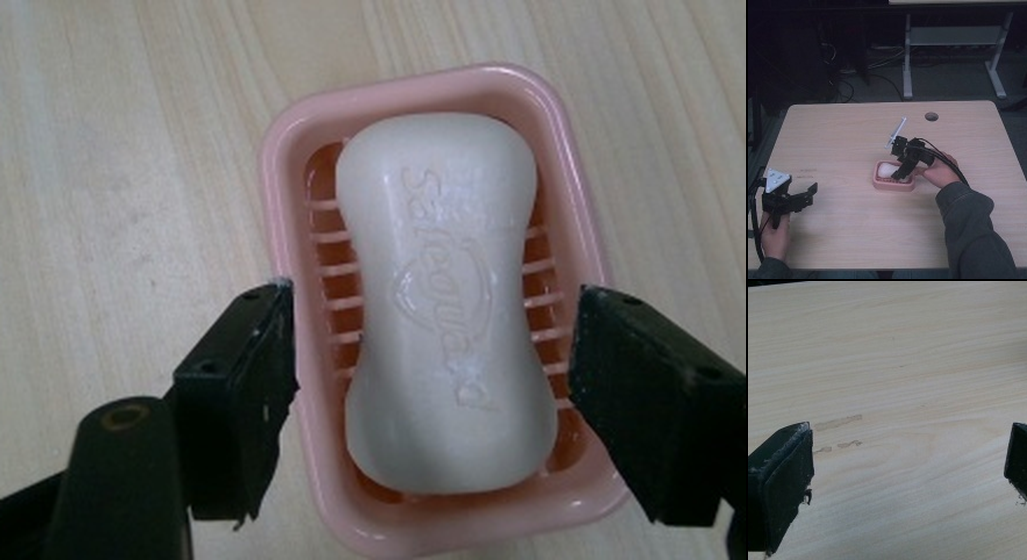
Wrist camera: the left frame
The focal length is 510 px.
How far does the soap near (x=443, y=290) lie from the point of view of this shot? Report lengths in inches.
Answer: 4.5 inches
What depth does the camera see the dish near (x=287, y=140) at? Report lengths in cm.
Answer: 13.7 centimetres
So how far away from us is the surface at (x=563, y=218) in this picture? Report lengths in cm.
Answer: 13.6 centimetres
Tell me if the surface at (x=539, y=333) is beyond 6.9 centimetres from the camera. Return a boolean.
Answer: True
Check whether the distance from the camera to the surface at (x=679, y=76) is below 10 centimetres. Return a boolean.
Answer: False
